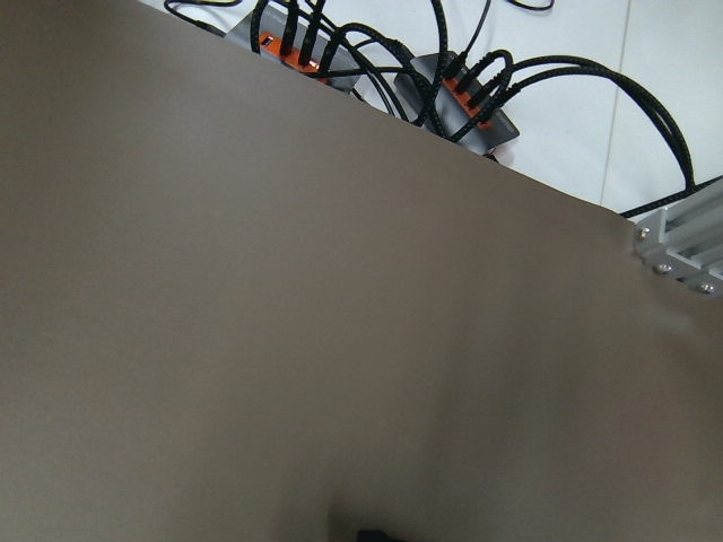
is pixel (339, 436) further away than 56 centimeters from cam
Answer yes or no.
no
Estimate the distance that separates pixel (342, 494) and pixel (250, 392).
6.5 centimeters
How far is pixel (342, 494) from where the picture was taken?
24.8 centimeters
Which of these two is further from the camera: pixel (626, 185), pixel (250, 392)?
pixel (626, 185)
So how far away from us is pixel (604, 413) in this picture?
30.0 centimeters
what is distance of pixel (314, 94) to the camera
31.9 centimeters
